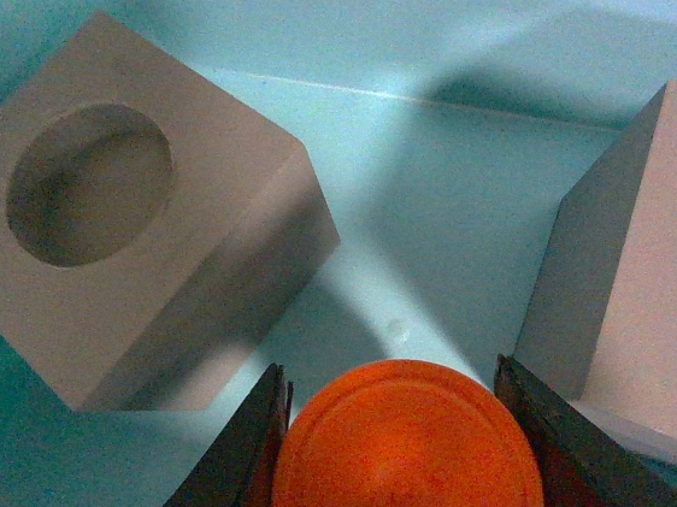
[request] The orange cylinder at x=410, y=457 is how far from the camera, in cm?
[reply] 8.2
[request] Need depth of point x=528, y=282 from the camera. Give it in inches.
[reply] 7.6
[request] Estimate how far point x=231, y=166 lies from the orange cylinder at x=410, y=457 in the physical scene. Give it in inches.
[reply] 3.5
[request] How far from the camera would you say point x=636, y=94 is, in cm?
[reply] 18.4
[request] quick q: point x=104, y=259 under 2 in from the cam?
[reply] nope
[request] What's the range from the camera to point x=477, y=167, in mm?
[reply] 212
